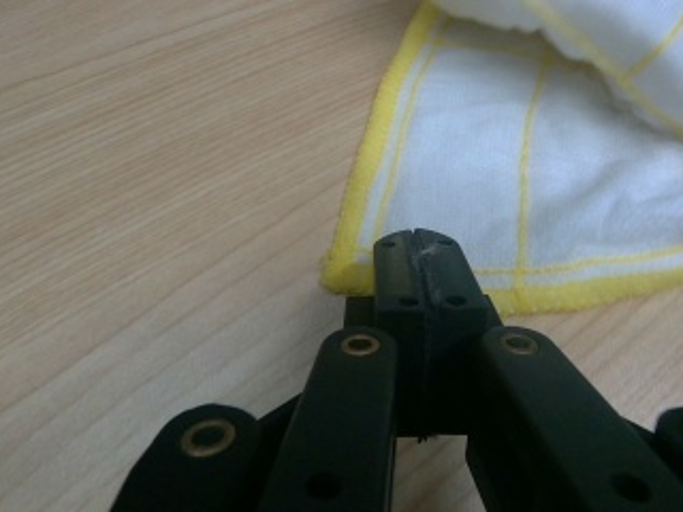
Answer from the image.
**Question:** From where this photo was taken, how far away is the point at (252,286)?
**Answer:** Close to 11.7 centimetres.

**Question:** Tell which is farther away: the point at (58,120) or the point at (669,182).
**Answer:** Looks like the point at (58,120).

**Question:** The point at (116,52) further away than the point at (423,336)? True or false?
**Answer:** true

**Question:** Could you estimate how far the point at (71,299) is from the camera?
**Answer:** 11.9 centimetres from the camera.

**Question:** Estimate the distance that separates the point at (252,286) and the point at (669,182).
**Answer:** Just about 11.7 centimetres.

**Question:** Distance of the point at (348,197) from the lens?
**Answer:** Its depth is about 12.8 centimetres.

**Question:** How far is the point at (423,336) to the point at (58,120)?
**Answer:** Somewhere around 13.5 centimetres.

